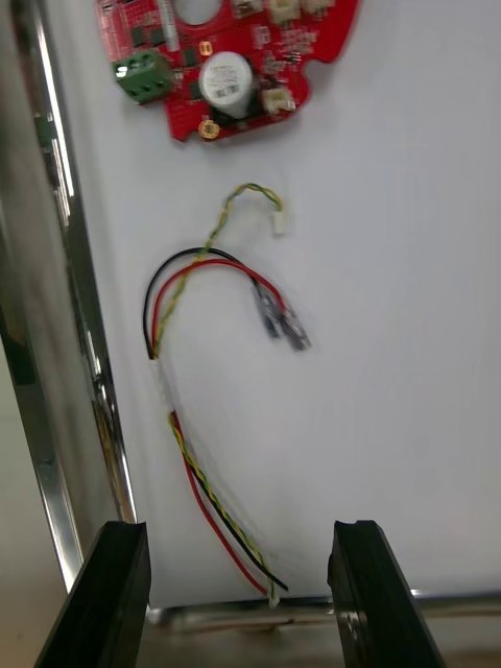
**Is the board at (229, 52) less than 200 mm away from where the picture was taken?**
Yes

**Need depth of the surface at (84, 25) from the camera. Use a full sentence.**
By my estimate, the surface at (84, 25) is 145 mm from the camera.

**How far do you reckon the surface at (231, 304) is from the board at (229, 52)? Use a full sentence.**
Measured point to point, the surface at (231, 304) and the board at (229, 52) are 84 mm apart.

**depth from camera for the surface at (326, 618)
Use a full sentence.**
Looking through the camera, the surface at (326, 618) is about 190 mm away.

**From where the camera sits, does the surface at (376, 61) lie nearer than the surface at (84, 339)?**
Yes

